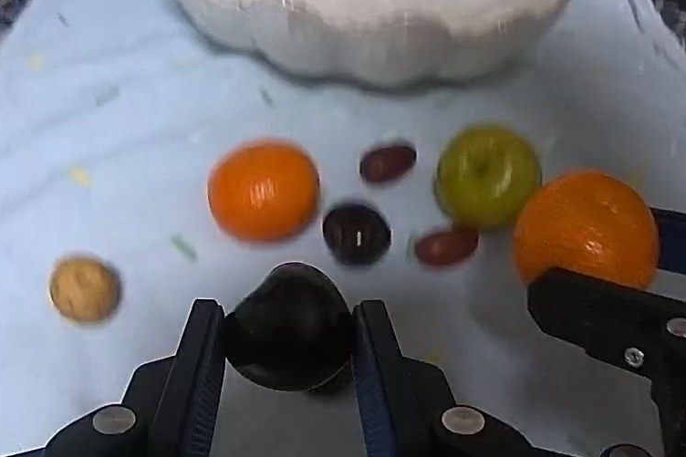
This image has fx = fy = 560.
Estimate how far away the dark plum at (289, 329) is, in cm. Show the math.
Real span: about 2.8 cm
Edges: (289, 263), (289, 391)
Span in pixels = 391 - 263 = 128 px
Depth = focal length * real span / span in pixels = 560 * 2.8 / 128 = 12.2 cm
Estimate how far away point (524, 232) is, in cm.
14.4
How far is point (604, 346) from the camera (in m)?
0.110
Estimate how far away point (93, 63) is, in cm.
32.6
